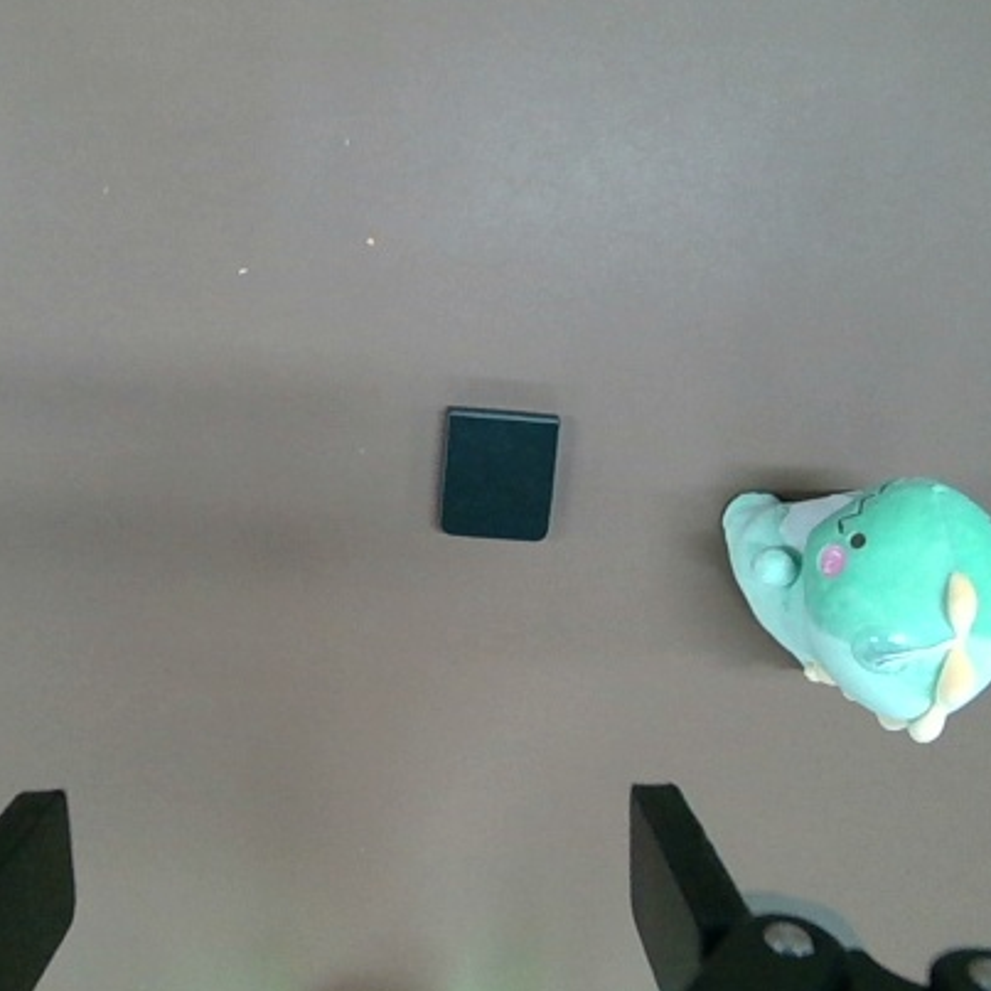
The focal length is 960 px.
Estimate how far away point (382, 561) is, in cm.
64.2
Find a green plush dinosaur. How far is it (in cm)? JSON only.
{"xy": [879, 601], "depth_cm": 46.5}
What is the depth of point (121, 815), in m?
0.687
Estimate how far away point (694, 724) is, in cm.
66.1
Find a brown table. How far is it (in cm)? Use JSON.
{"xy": [114, 234], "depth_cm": 60.2}
